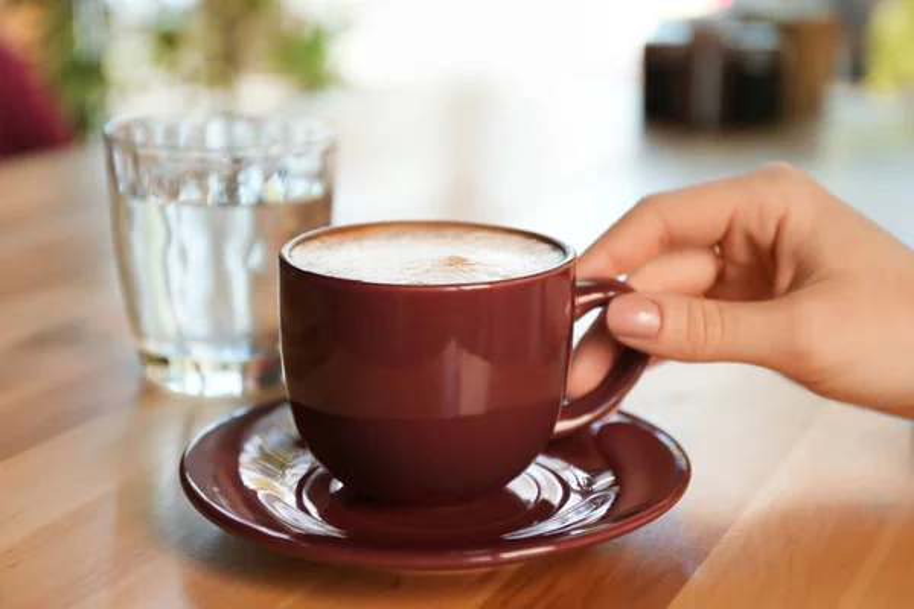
What's the minimum gripper opening that fits around the ceramic coffee cup at x=437, y=372? I need it in inches. -> 3.1
What's the minimum gripper opening that fits around the glass of water at x=212, y=239? I need it in inches. -> 2.9
Determine the length of the maroon saucer. I need it in inches. -> 5.6
How long is the glass rim at x=249, y=149 at its longest point? I need it in inches. -> 3.3
Which has more distance from the camera: the glass rim at x=249, y=149 or the maroon saucer? -> glass rim
